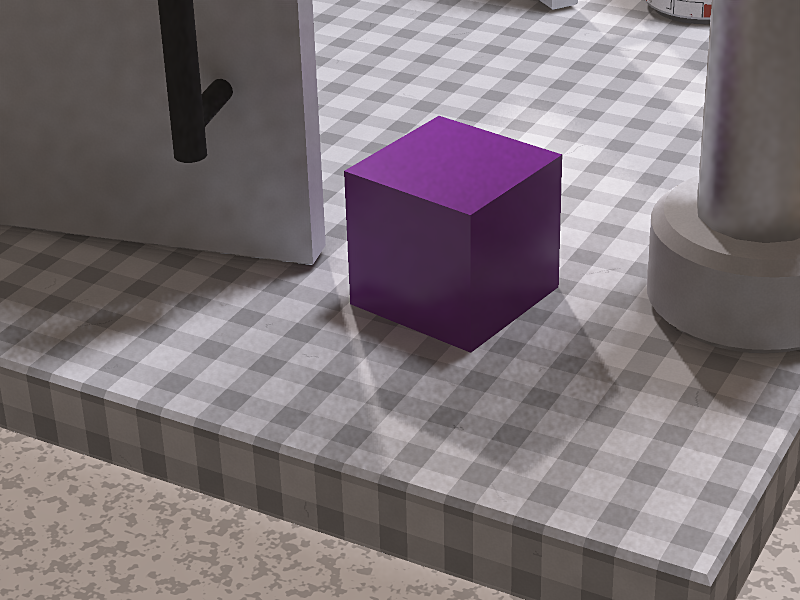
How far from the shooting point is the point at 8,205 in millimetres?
631

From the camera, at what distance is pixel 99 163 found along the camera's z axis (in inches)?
24.00

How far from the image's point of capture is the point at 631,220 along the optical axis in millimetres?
633

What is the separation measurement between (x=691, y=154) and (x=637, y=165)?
0.024 metres

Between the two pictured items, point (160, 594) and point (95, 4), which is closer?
point (95, 4)

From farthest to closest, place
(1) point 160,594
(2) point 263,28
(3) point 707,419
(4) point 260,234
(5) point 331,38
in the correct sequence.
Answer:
(1) point 160,594 > (5) point 331,38 > (4) point 260,234 > (2) point 263,28 > (3) point 707,419

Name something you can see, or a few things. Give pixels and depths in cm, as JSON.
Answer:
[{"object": "cube", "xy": [453, 231], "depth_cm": 54.1}]

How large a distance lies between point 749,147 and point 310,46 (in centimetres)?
14.8

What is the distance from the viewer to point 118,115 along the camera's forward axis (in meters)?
0.597

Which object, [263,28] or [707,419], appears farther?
[263,28]

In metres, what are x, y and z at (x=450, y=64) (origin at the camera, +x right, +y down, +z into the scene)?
(0.022, -0.104, 0.757)

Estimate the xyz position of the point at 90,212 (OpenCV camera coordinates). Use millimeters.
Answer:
(-112, -32, 622)

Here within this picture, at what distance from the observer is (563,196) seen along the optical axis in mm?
650

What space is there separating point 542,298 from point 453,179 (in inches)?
2.35

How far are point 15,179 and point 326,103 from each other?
15.4 centimetres

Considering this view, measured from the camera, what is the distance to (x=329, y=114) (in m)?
0.716

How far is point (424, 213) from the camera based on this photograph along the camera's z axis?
0.546 meters

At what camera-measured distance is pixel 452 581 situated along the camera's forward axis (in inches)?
56.03
